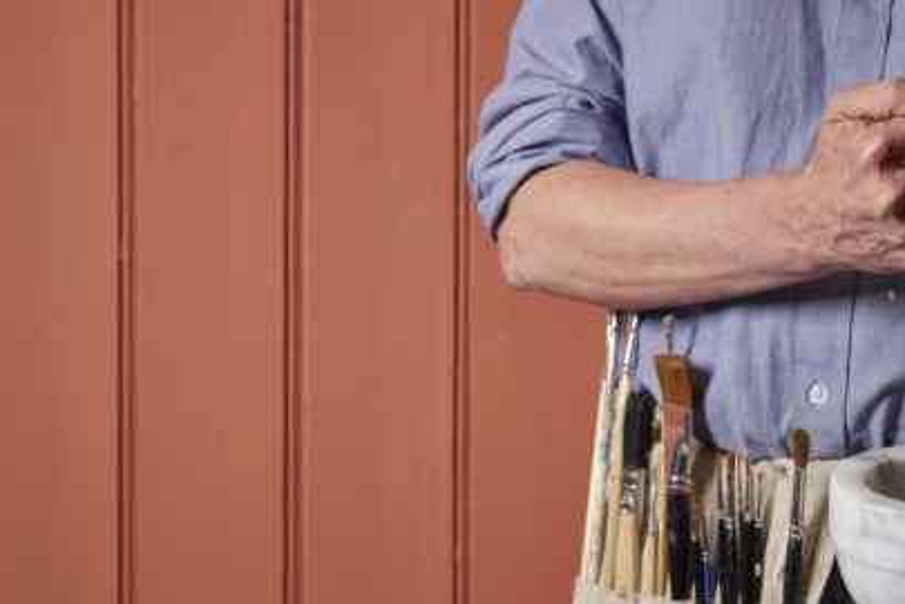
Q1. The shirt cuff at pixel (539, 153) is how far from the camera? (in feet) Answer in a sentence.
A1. The camera sees the shirt cuff at pixel (539, 153) at a depth of 4.1ft.

